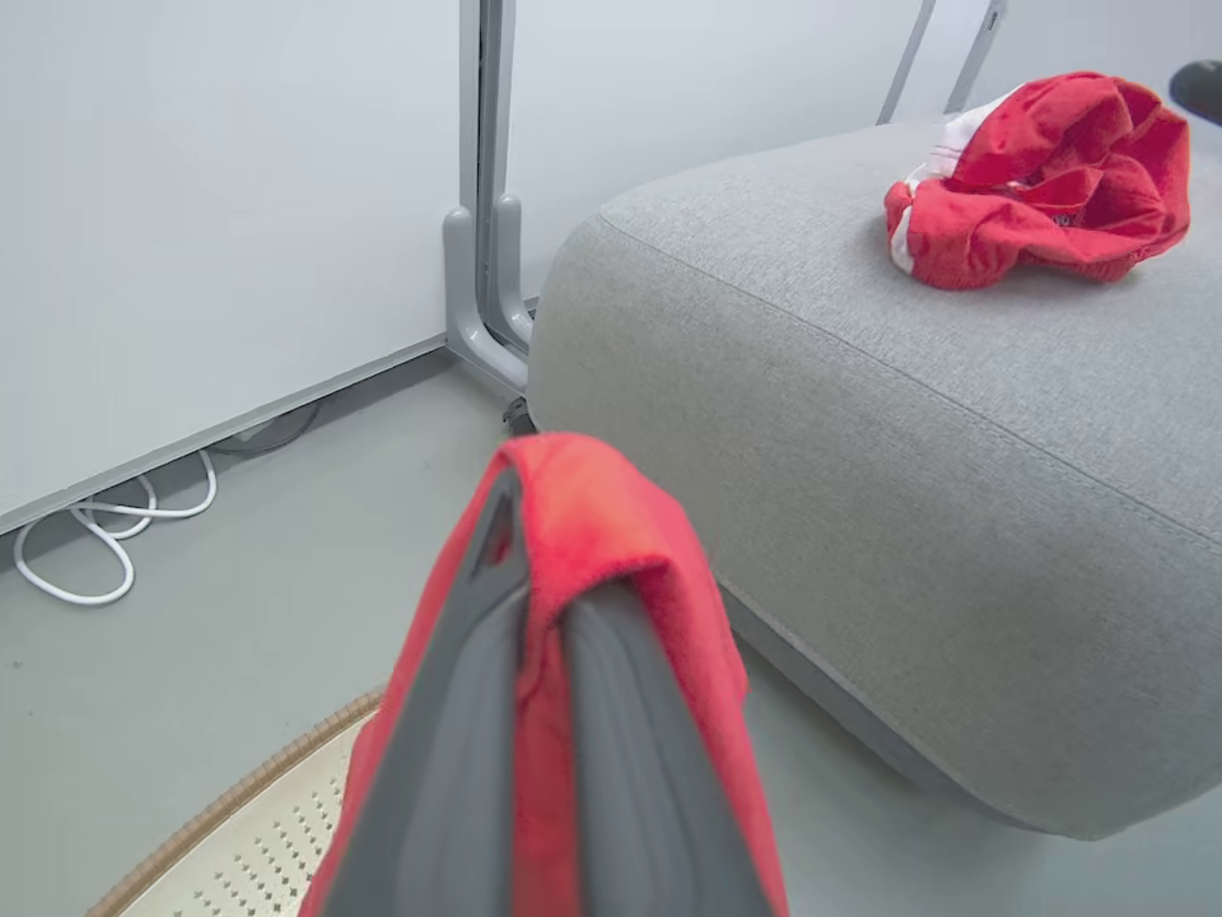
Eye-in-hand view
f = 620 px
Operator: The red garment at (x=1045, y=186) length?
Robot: 182 millimeters
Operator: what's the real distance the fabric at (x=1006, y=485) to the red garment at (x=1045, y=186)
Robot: 202 millimeters
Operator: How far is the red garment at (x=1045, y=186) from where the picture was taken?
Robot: 375 millimeters
